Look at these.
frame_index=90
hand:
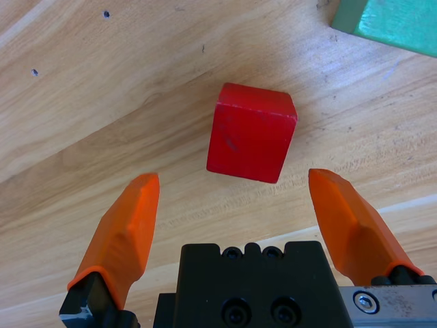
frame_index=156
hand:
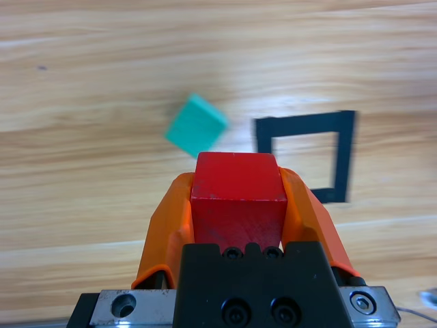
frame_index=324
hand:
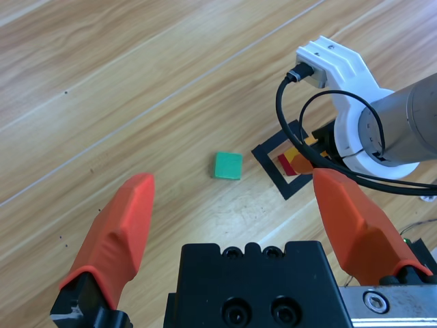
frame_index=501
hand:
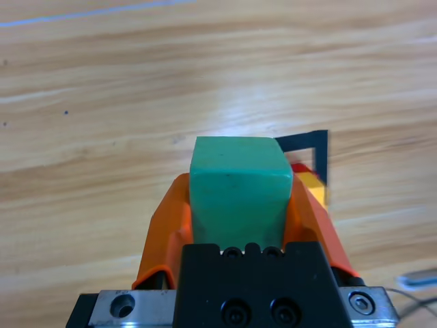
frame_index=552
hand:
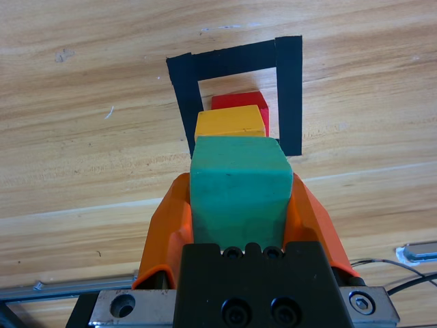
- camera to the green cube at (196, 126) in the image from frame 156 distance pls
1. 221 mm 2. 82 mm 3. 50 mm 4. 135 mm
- 1
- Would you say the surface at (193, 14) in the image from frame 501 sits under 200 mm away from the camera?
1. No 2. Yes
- 1
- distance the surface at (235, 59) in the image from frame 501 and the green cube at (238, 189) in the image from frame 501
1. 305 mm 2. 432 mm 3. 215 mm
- 3
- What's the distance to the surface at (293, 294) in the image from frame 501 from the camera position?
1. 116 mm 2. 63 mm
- 2
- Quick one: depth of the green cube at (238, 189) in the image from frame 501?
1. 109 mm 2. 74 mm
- 1
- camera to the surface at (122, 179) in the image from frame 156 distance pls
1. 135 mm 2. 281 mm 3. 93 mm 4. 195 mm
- 2
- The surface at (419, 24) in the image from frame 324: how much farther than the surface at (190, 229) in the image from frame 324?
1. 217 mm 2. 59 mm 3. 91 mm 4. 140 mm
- 3
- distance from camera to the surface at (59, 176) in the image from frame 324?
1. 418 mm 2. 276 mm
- 1
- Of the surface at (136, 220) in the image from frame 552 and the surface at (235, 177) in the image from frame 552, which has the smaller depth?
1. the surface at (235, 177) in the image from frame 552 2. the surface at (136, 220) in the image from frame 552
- 1
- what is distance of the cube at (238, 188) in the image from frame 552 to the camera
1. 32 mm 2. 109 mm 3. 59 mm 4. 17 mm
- 2
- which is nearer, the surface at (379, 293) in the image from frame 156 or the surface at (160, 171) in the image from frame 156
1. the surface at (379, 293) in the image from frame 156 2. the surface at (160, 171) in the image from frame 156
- 1
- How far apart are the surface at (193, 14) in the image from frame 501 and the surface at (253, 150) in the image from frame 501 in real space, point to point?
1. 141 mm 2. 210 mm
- 2
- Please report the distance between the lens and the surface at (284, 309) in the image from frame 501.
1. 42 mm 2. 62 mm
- 2
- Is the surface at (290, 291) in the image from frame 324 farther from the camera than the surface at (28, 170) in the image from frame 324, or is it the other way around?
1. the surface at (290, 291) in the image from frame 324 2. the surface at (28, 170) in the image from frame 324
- 2
